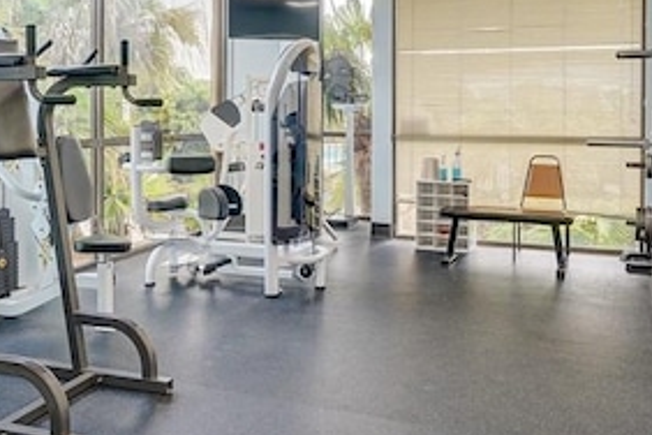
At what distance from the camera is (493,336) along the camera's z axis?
12.8 feet

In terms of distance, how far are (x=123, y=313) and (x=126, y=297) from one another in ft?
1.25

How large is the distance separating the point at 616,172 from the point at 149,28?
4.42m

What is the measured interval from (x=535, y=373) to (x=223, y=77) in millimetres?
4861

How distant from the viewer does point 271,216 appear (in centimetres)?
471

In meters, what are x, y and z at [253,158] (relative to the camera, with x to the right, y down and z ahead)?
(-0.54, -0.46, 5.06)

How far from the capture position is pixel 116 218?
229 inches

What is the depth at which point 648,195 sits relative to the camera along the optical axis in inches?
233

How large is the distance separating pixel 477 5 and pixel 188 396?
4.63 m

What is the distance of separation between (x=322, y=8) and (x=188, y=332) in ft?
13.4

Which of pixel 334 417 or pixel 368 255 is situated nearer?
pixel 334 417

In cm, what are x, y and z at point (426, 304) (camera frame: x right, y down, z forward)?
(66, 54, 454)

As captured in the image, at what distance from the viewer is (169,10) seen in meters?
6.28

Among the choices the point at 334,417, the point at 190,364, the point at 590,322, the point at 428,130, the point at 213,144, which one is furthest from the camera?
the point at 428,130

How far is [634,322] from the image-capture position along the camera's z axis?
4.16 meters

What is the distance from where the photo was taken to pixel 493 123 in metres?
6.32

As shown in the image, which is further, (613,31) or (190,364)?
(613,31)

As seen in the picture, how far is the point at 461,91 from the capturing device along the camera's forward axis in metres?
6.40

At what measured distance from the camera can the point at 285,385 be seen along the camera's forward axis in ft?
10.7

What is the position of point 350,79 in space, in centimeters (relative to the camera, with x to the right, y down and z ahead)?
(25, -138, 654)

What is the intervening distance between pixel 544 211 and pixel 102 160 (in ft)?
11.8

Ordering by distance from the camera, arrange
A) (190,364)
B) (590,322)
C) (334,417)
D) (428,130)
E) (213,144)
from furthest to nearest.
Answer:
(428,130), (213,144), (590,322), (190,364), (334,417)

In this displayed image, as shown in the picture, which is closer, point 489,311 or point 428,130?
point 489,311
